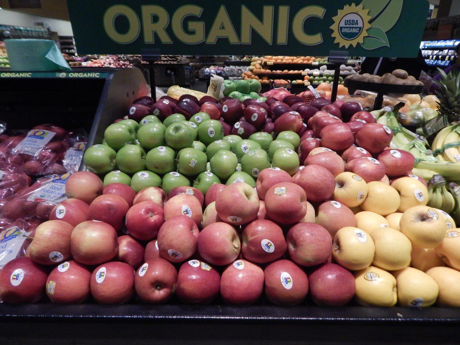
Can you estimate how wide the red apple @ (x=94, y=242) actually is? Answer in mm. Roughly 78 mm
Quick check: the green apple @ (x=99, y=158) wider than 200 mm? No
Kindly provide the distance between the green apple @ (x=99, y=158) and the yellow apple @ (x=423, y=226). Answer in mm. Roughly 676 mm
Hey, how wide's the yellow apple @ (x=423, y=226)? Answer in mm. Roughly 84 mm
